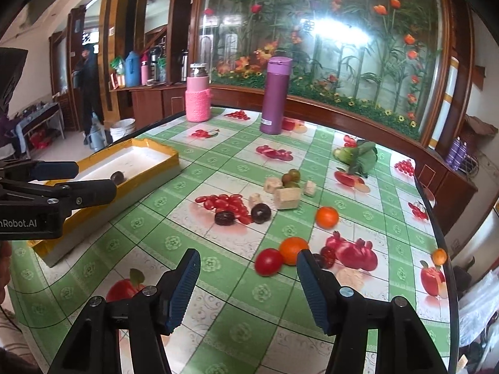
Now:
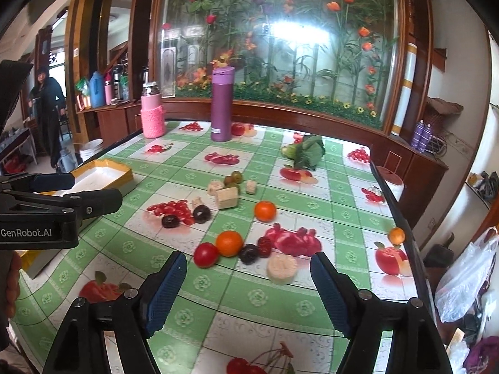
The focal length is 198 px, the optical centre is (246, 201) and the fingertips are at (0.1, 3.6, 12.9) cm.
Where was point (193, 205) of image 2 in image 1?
[251, 202]
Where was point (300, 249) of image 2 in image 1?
[359, 262]
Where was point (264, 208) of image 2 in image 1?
[328, 214]
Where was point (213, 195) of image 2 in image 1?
[271, 193]
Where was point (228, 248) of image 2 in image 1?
[294, 257]
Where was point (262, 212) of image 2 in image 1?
[326, 218]
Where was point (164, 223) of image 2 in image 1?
[217, 219]
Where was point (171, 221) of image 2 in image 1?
[227, 218]
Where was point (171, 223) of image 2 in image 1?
[226, 220]
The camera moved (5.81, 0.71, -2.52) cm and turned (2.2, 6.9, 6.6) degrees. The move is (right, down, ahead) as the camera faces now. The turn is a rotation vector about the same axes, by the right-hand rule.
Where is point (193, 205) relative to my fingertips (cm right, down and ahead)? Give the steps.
Match in image 1: (251, 202)
Lens distortion: small
Without the rotation = (251, 202) rotated by (-2.2, -6.9, -6.6) degrees = (228, 210)
Shift in x = 228 - 193 = 35 px
Pixels from centre = 228 - 246 = -18 px
Depth = (focal length × move right - pixels from centre × move ahead) / shift = (198 × 5.81 - (-18) × (-2.52)) / 35 = (1150.38 - 45.36) / 35 = 1105.02 / 35 = 31.6 cm
Right of the camera ≈ -8.8 cm
Down from the camera ≈ 0.7 cm
Offset = (right, down, depth) - fingertips = (-8.8, 0.7, 31.6) - (0.1, 3.6, 12.9) = (-8.9, -2.9, 18.7) cm
Between the fingers? no
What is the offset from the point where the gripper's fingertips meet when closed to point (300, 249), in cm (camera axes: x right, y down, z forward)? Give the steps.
Match in image 1: (359, 262)
Lens distortion: too large to triangulate
Depth ≈ 27.1 cm
Right of the camera ≈ 7.7 cm
Down from the camera ≈ 7.0 cm
Offset = (right, down, depth) - fingertips = (7.7, 7.0, 27.1) - (0.1, 3.6, 12.9) = (7.6, 3.4, 14.2) cm
Between the fingers? no
